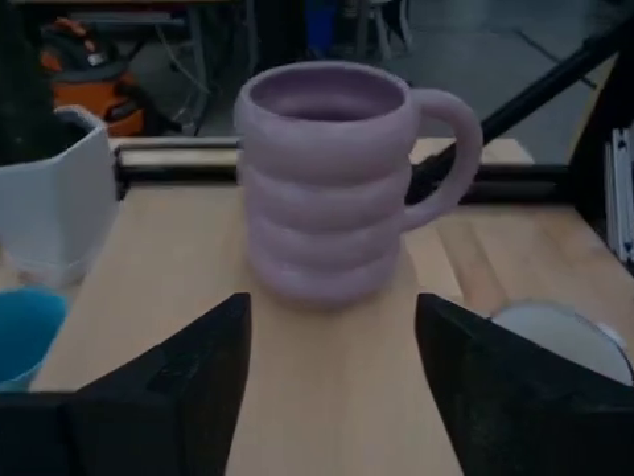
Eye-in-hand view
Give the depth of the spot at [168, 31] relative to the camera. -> Roughly 3068 millimetres.
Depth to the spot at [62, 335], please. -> Roughly 211 millimetres.
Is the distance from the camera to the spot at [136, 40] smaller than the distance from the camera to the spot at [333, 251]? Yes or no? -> No.
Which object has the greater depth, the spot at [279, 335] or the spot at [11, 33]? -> The spot at [11, 33].
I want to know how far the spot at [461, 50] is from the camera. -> Roughly 3415 millimetres.
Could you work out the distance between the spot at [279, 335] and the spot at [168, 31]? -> Roughly 3415 millimetres.
